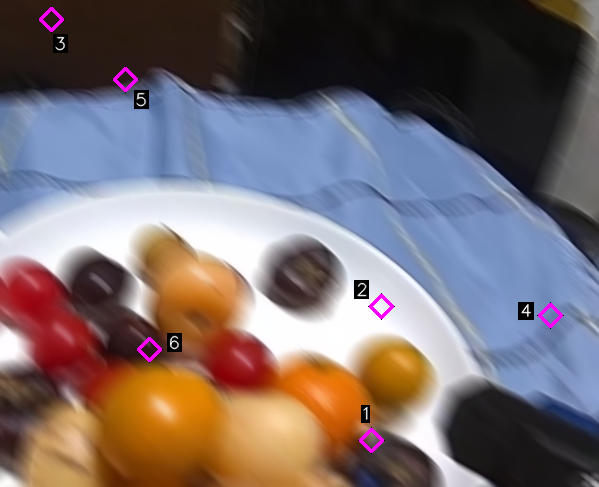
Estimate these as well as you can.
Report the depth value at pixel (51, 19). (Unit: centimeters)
99.0
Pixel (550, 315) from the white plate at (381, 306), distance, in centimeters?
14.7
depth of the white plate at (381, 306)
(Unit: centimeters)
30.3
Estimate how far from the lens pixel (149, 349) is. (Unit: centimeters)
21.6
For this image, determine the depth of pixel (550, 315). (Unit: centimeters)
35.9
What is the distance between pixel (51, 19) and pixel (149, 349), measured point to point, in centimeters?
103.2
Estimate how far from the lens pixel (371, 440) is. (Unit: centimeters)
20.8
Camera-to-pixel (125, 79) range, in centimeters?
112.1
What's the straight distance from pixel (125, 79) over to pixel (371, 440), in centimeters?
109.2
